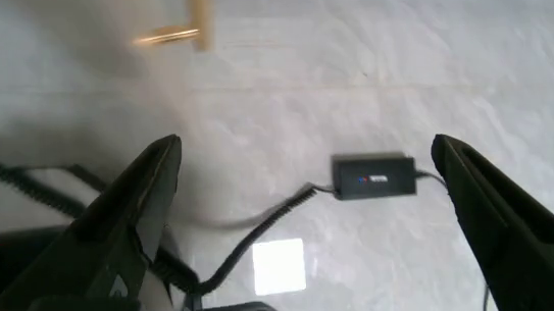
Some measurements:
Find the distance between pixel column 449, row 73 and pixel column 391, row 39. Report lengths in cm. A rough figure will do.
19cm
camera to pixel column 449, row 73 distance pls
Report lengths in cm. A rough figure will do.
89cm
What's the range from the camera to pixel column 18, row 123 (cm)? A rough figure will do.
72cm
